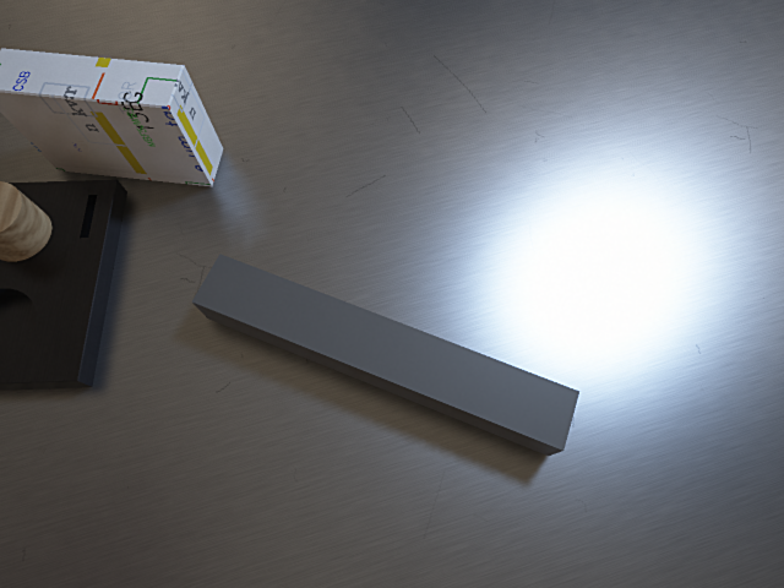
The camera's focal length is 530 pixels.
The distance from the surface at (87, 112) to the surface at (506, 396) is 25 cm.
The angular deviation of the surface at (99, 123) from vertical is 0 deg.
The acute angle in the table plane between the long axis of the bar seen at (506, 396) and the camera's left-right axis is 22 deg.
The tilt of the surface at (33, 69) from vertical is 90 deg.
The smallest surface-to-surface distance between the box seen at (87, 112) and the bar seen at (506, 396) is 6 cm.
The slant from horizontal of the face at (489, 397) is 0 deg.
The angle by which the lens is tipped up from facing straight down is 22 deg.
